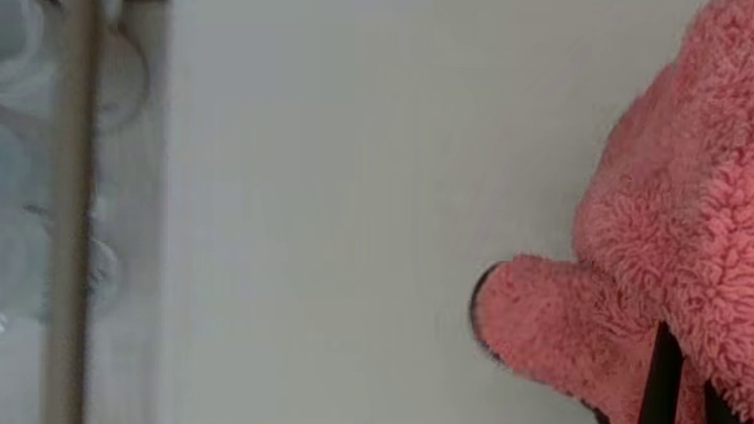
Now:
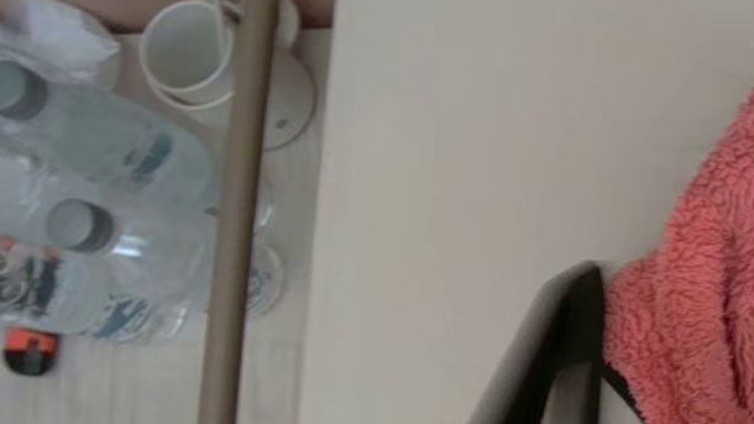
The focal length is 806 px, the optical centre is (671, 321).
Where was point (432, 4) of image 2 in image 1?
[276, 30]
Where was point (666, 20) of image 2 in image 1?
[522, 51]
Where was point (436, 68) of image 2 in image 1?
[285, 98]
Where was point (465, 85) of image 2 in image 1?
[317, 116]
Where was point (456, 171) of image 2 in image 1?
[313, 204]
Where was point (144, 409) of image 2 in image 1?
out of view
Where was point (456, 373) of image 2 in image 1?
[324, 409]
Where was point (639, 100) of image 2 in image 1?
[498, 131]
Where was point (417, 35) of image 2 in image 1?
[262, 62]
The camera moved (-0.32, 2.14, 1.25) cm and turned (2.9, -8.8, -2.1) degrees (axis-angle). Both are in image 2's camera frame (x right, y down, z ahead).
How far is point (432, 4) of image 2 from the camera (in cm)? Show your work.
In image 1: (276, 30)
Lens distortion: small
Corrected for the turn = (276, 30) rotated by (-2.9, 8.8, 2.1) degrees = (434, 80)
Parallax in y = 80 − 4 = 76 px
Pixels from centre = 80 − 321 = -241 px
Depth = (focal length × move down − pixels from centre × move ahead) / parallax = (806 × 2.14 − (-241) × 1.25) / 76 = (1724.84 − (-301.25)) / 76 = 2026.09 / 76 = 26.7 cm
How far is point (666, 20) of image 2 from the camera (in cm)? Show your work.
In image 1: (522, 51)
Lens distortion: small
Corrected for the turn = (522, 51) rotated by (-2.9, 8.8, 2.1) degrees = (658, 97)
Parallax in y = 97 − 20 = 77 px
Pixels from centre = 97 − 321 = -224 px
Depth = (focal length × move down − pixels from centre × move ahead) / parallax = (806 × 2.14 − (-224) × 1.25) / 77 = (1724.84 − (-280)) / 77 = 2004.84 / 77 = 26.0 cm
